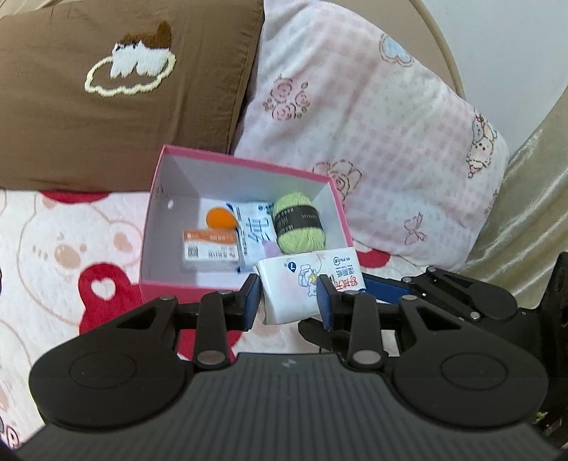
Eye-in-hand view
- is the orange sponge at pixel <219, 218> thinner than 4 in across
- Yes
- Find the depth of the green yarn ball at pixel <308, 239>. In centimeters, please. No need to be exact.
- Maybe 41 cm.
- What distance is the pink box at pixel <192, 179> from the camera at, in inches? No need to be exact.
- Somewhere near 16 in.
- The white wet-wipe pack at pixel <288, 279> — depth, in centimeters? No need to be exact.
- Maybe 15 cm.
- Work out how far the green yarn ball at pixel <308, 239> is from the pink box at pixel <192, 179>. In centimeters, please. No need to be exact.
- They're about 21 cm apart.
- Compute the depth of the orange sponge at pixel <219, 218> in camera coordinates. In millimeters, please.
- Depth: 398 mm.
